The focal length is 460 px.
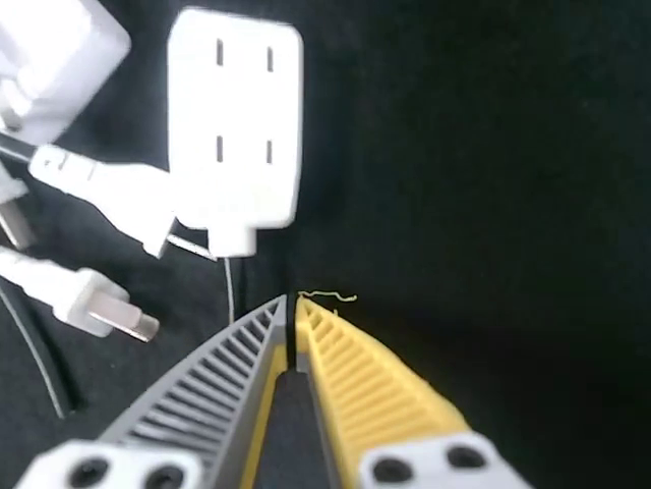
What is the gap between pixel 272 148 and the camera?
0.11 meters

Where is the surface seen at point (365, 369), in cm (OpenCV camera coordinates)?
(1.1, 2.8, 9.9)

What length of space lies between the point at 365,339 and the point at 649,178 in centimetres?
8.2

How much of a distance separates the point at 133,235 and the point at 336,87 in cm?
6.8

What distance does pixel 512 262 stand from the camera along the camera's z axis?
0.401 ft

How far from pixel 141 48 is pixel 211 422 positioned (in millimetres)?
110

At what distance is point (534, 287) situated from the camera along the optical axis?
0.12 metres

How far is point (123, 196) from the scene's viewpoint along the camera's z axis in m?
0.12

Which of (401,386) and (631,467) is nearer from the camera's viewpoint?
(401,386)

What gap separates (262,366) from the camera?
102 mm

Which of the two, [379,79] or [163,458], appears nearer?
[163,458]

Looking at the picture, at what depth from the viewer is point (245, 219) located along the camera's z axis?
10.9cm

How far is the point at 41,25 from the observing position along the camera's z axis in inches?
4.74

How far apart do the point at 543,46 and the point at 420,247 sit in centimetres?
6.0

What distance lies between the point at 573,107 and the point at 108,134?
0.13m

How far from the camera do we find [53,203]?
144 mm

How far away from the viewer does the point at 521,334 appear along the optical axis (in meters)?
0.12

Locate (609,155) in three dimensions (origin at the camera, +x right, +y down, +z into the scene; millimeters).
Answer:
(75, -21, 118)

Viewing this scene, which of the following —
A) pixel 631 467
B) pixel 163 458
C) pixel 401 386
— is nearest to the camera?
pixel 163 458

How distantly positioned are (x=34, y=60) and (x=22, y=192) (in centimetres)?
3.7

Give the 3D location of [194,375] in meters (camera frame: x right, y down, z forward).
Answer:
(-0.025, 0.028, 0.096)

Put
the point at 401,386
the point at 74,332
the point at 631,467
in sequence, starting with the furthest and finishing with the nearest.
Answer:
the point at 74,332, the point at 631,467, the point at 401,386

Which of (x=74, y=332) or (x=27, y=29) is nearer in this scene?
(x=27, y=29)
